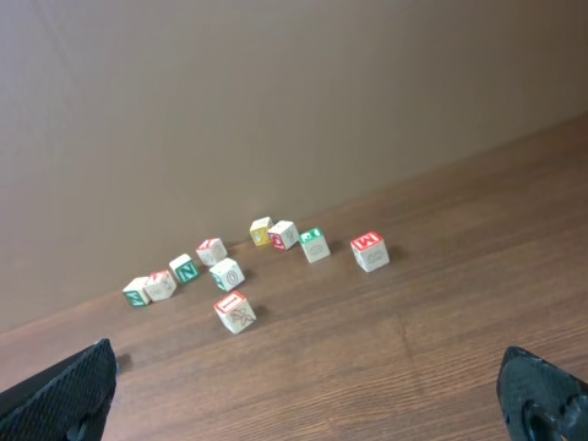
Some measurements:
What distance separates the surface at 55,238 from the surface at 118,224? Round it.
0.10 m.

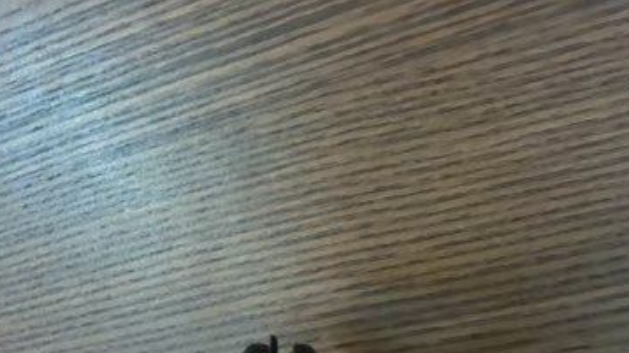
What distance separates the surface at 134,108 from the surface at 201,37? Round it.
0.02 m.

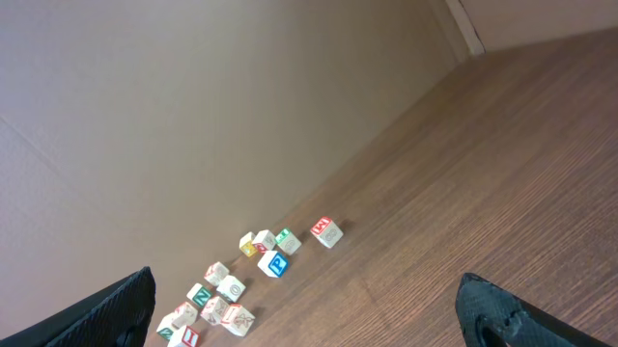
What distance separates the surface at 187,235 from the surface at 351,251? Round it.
0.35 m.

